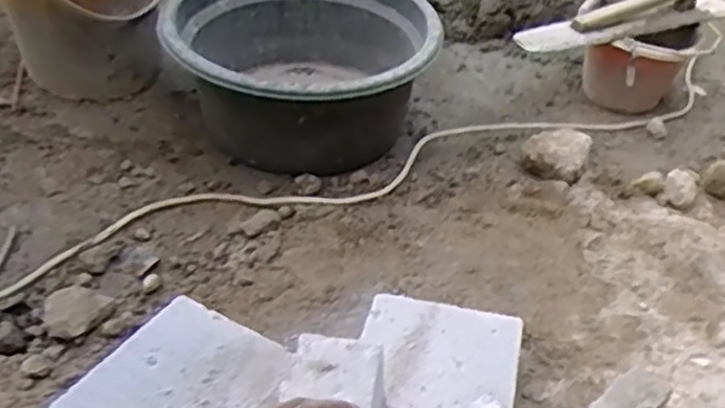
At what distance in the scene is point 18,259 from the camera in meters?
1.189

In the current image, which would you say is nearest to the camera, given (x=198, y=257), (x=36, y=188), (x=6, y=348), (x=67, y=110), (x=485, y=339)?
(x=485, y=339)

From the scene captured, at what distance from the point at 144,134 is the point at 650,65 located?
1068 millimetres

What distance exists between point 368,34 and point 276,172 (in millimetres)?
426

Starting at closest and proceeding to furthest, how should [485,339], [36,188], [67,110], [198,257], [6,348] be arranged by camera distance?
[485,339], [6,348], [198,257], [36,188], [67,110]

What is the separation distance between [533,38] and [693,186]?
17.43 inches

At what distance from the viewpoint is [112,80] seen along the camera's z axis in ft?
4.999

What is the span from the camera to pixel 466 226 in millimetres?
1223

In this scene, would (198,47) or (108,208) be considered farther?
(198,47)

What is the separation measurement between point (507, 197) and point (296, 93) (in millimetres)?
425

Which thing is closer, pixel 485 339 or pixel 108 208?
pixel 485 339

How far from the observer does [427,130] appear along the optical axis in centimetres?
154.2

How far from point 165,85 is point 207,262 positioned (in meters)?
0.603

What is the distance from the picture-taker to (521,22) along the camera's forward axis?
1780 millimetres

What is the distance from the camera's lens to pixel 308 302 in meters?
1.058

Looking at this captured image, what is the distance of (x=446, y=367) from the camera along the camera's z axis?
842 mm

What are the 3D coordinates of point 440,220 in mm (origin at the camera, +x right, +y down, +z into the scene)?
(140, 29, 1240)

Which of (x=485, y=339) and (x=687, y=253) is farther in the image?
(x=687, y=253)

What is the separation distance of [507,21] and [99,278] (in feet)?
3.751

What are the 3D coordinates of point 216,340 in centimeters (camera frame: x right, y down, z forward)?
(-15.6, 14.8, 77.8)

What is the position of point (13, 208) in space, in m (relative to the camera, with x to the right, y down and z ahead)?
(-0.593, 0.009, 1.283)

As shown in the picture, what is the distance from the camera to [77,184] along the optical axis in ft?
4.374

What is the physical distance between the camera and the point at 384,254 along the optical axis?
1.149 metres
